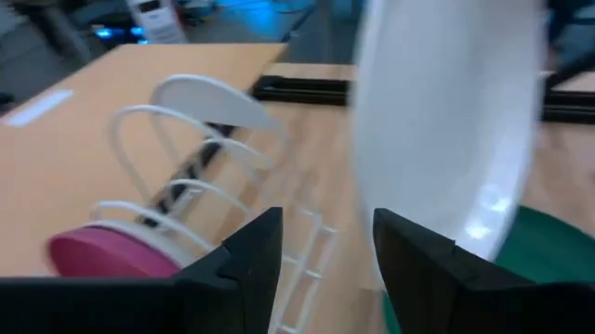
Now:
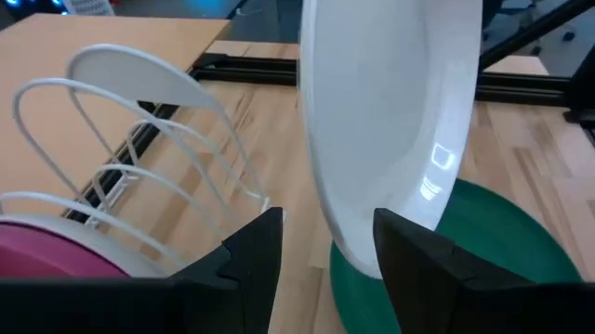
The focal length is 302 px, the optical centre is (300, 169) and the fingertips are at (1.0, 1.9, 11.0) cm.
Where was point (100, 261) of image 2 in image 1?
[165, 262]
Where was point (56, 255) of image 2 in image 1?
[137, 257]
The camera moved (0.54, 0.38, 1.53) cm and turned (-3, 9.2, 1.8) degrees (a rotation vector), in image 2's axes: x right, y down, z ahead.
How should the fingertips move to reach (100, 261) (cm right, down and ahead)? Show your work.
Same point in image 1: (165, 262)
Lens distortion: small
Without the rotation = (165, 262) rotated by (3, -9.2, -1.8) degrees = (108, 258)
Disparity in x = 108 - 100 = 8 px, too small to triangulate
Estimated depth ≈ 20.2 cm
Right of the camera = (x - centre x) · depth / focal length = (100 - 300) · 20.2 / 302 = -13.4 cm
Down from the camera = (y - centre y) · depth / focal length = (261 - 169) · 20.2 / 302 = 6.2 cm
Offset = (right, down, depth) - fingertips = (-13.4, 6.2, 20.2) - (1.0, 1.9, 11.0) = (-14.4, 4.3, 9.2) cm
Between the fingers? no
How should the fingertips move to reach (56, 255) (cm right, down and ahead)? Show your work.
Same point in image 1: (137, 257)
Lens distortion: small, but the parallax is too slight for a reliable depth
Estimated depth ≈ 18.9 cm
Right of the camera ≈ -15.5 cm
Down from the camera ≈ 5.5 cm
Offset = (right, down, depth) - fingertips = (-15.5, 5.5, 18.9) - (1.0, 1.9, 11.0) = (-16.5, 3.6, 7.9) cm
Between the fingers? no
